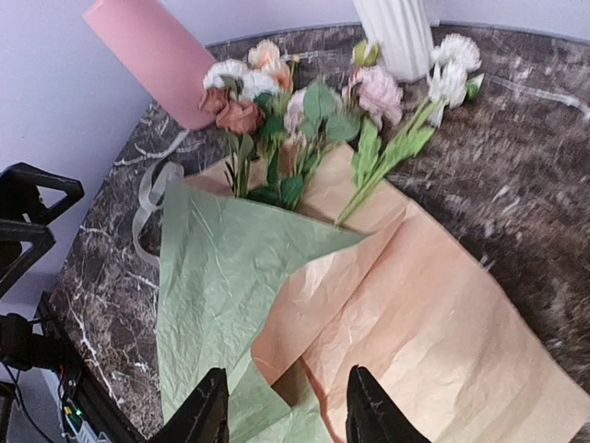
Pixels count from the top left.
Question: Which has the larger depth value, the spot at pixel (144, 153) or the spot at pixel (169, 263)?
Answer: When the spot at pixel (144, 153) and the spot at pixel (169, 263) are compared by camera distance, the farther is the spot at pixel (144, 153).

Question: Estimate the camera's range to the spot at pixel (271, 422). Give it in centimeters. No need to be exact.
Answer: The estimated depth of the spot at pixel (271, 422) from the camera is 24cm.

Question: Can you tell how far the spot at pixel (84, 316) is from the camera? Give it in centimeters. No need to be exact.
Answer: The camera's distance to the spot at pixel (84, 316) comes out to 47cm.

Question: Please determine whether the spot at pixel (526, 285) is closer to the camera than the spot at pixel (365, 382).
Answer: No.

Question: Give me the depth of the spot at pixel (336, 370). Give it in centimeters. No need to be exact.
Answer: The camera is separated from the spot at pixel (336, 370) by 26cm.

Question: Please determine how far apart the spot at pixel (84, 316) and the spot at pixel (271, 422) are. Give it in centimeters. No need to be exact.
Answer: The spot at pixel (84, 316) and the spot at pixel (271, 422) sit about 42cm from each other.

